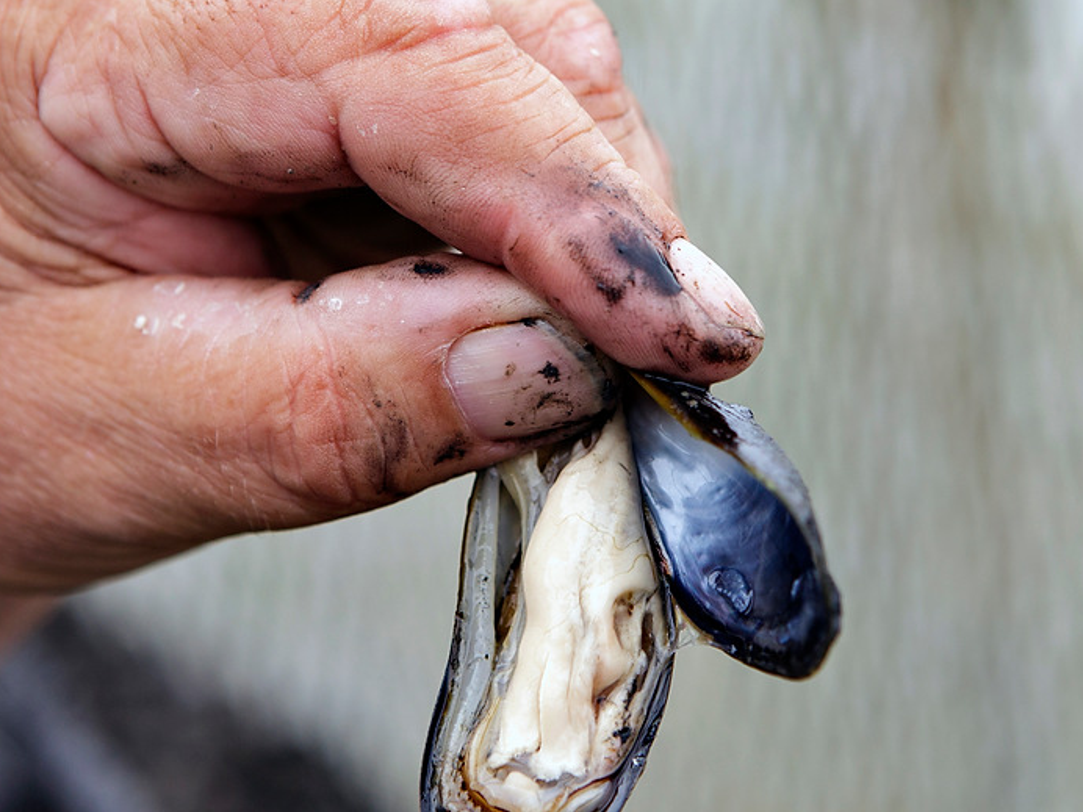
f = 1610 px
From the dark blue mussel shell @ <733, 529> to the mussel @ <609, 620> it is 1.9 centimeters.
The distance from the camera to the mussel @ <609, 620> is 18.1 centimeters.
